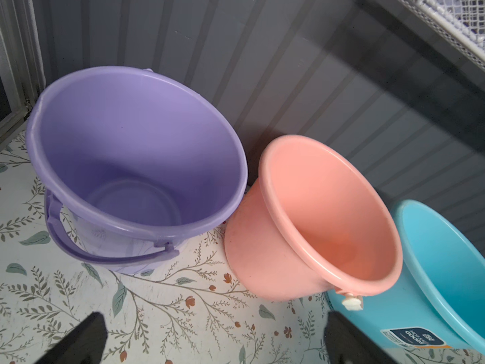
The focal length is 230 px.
Question: Compared with the purple bucket at (135,149), which side is the labelled blue bucket at (457,283) on in the image, left or right?
Answer: right

Question: Is the labelled blue bucket at (457,283) positioned on the right or on the left of the pink bucket at (328,215), as seen in the image?
Answer: right

Question: Quick check: is the purple bucket at (135,149) more than 8cm wide? (Y/N)
Answer: Y

Question: Quick one: in the image, is the labelled blue bucket at (457,283) down or up from the pink bucket at (328,215)?
Answer: down

